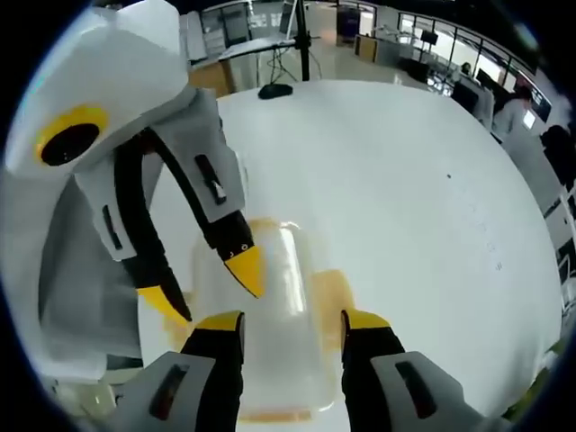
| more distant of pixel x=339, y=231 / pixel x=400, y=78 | pixel x=400, y=78 |
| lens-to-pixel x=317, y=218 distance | 25.2 cm |
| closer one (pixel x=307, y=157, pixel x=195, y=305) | pixel x=195, y=305 |
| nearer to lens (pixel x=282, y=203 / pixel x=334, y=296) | pixel x=334, y=296 |
